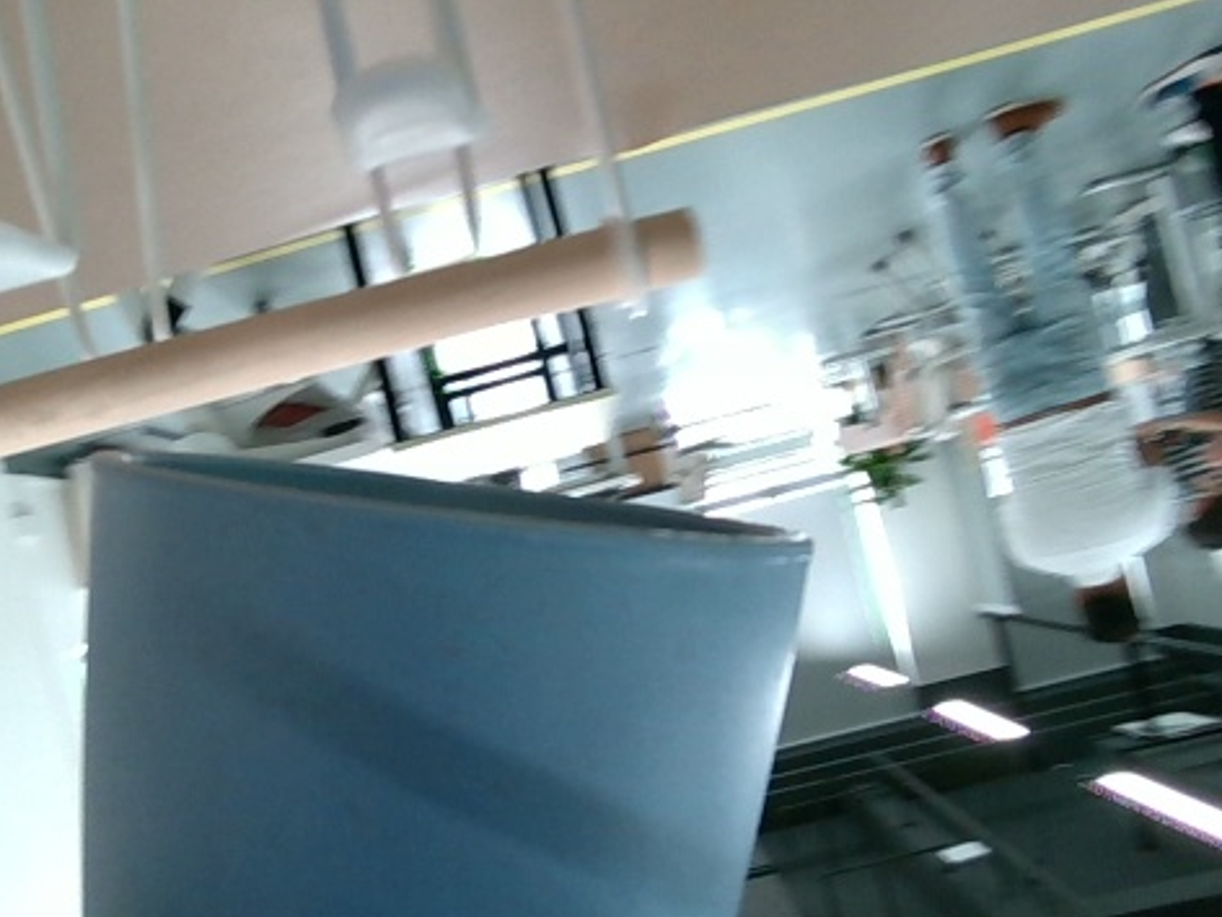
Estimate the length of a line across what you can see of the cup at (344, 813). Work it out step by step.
Actual size ≈ 6.5 cm
Opposite edges: (84, 805), (756, 827)
Size in the image = √((756 - 84)² + (827 - 805)²) = 672 px
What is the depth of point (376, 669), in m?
0.08
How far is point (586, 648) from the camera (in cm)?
7.9
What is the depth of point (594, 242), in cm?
18.9
